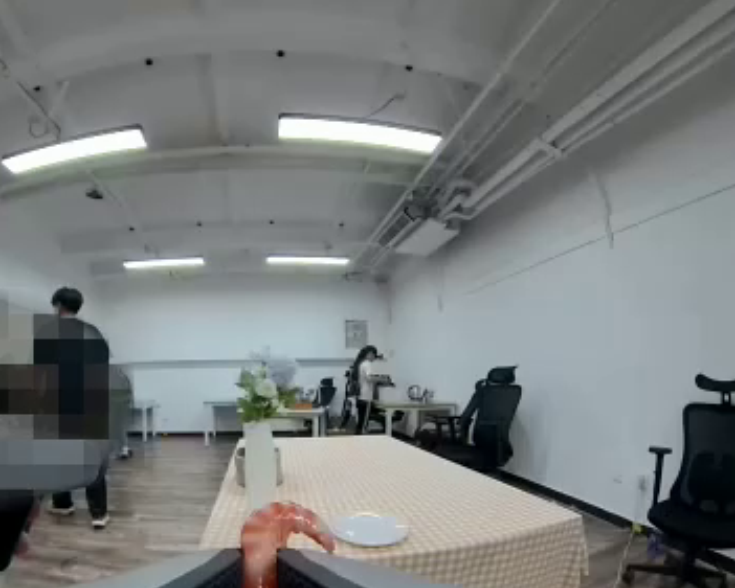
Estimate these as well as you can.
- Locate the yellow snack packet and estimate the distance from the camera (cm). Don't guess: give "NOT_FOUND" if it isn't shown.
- NOT_FOUND
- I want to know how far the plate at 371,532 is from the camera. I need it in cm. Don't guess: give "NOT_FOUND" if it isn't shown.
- Around 49.3 centimeters
